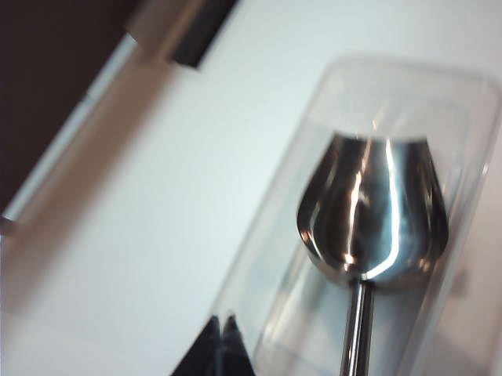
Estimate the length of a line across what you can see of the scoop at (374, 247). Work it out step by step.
Physical size ~ 10.6 cm
Endpoints: (315, 264), (447, 228)
Size in pixels = sqrt((447 - 315)**2 + (264 - 228)**2) = 137 px
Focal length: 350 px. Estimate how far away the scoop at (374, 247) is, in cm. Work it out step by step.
Depth = focal length * physical size / size in pixels = 350 * 10.6 / 137 = 27.1 cm
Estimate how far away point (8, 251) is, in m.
0.454
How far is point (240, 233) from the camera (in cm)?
38.0
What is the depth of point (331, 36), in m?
0.461
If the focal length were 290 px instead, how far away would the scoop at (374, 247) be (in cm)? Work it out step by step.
Depth = focal length * physical size / size in pixels = 290 * 10.6 / 137 = 22.4 cm
